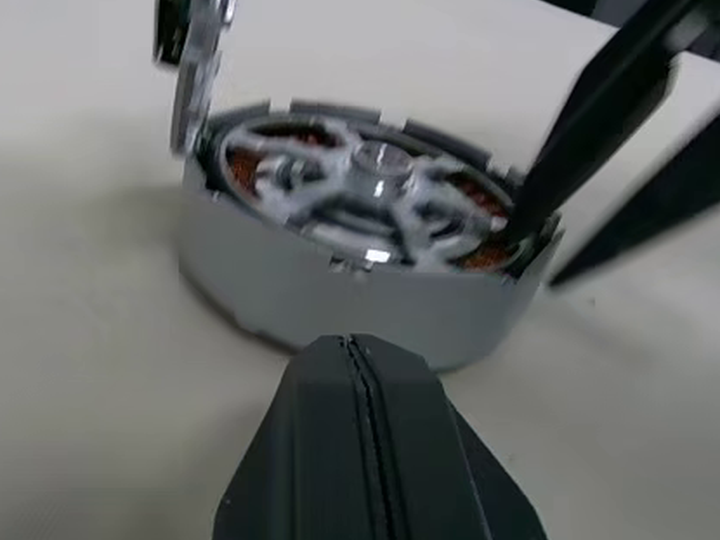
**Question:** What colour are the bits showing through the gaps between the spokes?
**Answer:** They are a reddish-orange, copper-like colour.

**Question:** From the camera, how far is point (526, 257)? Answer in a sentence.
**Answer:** The camera sees point (526, 257) at a depth of 16.4 cm.

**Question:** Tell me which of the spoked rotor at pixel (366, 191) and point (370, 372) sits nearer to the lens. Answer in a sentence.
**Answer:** Measured from the camera, the closer of the spoked rotor at pixel (366, 191) and point (370, 372) is point (370, 372).

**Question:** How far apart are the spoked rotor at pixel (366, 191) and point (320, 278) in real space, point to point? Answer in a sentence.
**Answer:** As the crow flies, the spoked rotor at pixel (366, 191) to point (320, 278) is 3.3 cm.

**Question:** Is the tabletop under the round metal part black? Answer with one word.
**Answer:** No.

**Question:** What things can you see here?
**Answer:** A round metal motor-like part with a spoked top sits on a pale surface, with dark gripper fingers in front and dark pointed tool tips at the right.

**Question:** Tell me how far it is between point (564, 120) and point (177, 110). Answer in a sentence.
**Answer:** Point (564, 120) and point (177, 110) are 8.6 cm apart.

